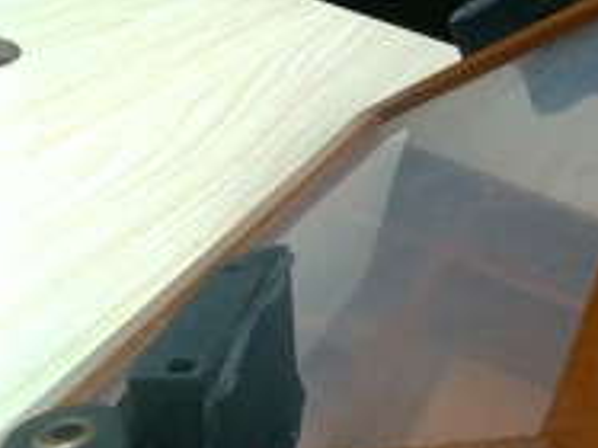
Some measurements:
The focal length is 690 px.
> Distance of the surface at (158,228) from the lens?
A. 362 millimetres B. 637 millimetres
A
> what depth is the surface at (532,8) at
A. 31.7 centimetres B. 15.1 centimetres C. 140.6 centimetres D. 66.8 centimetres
A
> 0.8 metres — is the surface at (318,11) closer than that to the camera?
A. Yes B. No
A
